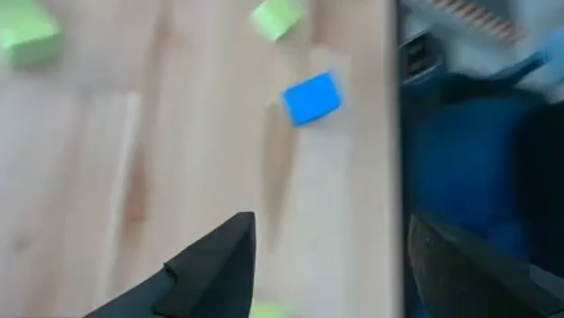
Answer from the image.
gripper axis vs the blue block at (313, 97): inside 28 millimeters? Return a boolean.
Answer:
True
